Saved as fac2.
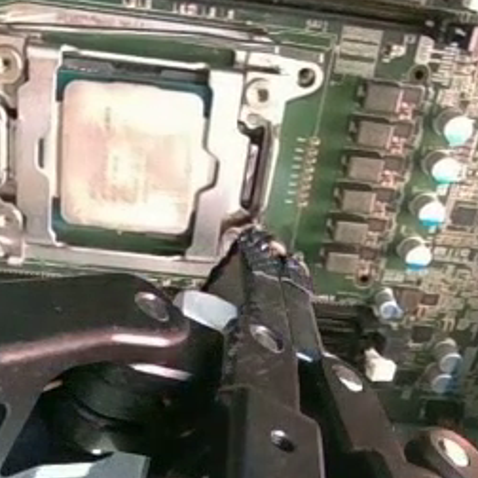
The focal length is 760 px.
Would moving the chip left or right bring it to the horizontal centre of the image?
right
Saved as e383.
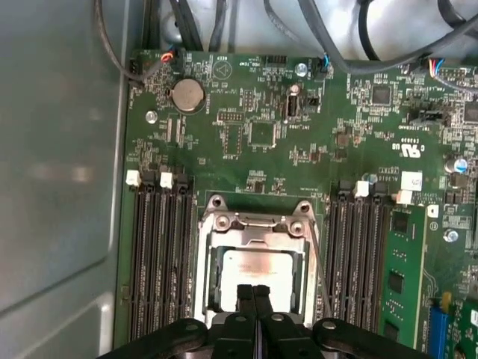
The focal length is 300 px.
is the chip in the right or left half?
right
